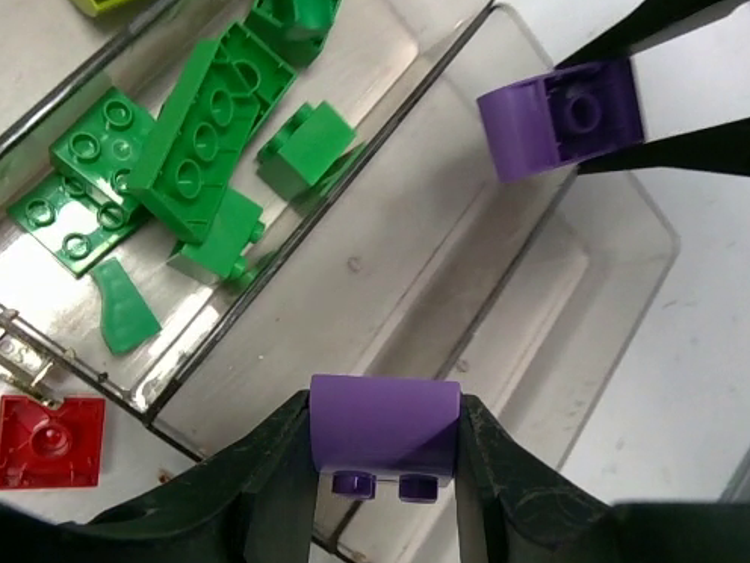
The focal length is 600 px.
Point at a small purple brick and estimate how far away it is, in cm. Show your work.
Pixel: (560, 118)
Edges: (488, 138), (637, 97)
Span in pixels = √((637 - 488)² + (138 - 97)²) = 155 px
True span ≈ 5.7 cm
Depth = focal length · true span / span in pixels = 600 · 5.7 / 155 = 22.1 cm
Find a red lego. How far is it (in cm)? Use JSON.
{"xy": [49, 448], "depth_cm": 20.3}
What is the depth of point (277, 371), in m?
0.266
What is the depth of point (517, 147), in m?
0.212
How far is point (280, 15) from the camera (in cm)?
23.6
